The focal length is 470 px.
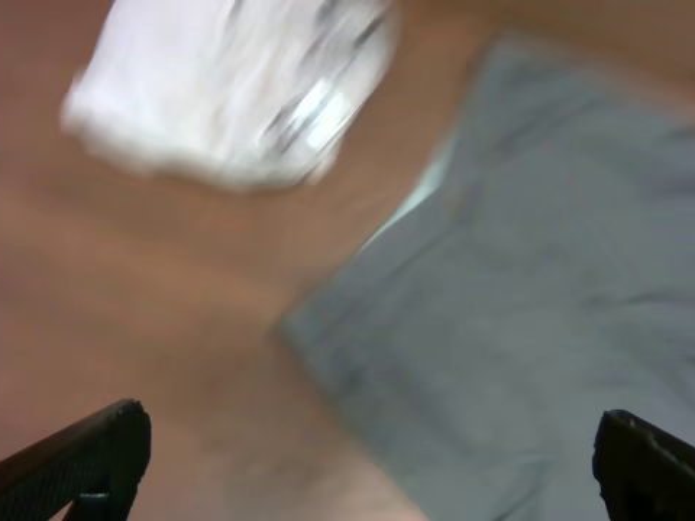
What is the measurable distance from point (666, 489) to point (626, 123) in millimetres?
549

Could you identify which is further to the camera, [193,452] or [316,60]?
[316,60]

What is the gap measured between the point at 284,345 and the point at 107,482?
39.6 centimetres

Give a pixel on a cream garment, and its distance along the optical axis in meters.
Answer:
(229, 86), 0.483 meters

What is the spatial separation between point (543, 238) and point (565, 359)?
0.420 ft

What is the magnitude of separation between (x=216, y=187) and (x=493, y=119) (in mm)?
312

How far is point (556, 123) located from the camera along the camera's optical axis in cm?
51.3

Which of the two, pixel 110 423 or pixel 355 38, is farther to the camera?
pixel 355 38

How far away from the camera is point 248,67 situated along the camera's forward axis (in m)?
0.487

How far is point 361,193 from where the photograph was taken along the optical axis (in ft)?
1.657

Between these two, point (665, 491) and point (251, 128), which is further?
point (251, 128)

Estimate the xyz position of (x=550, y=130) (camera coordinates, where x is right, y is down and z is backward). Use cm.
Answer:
(22.8, -14.5, -51.2)

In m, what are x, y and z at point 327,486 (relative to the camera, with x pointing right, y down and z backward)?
(-0.018, 0.217, -0.450)

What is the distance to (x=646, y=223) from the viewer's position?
19.25 inches

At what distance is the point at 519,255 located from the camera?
48.7cm

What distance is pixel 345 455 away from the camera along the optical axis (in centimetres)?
45.5

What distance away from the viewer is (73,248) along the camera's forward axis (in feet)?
1.647

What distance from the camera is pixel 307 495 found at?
44.9 centimetres
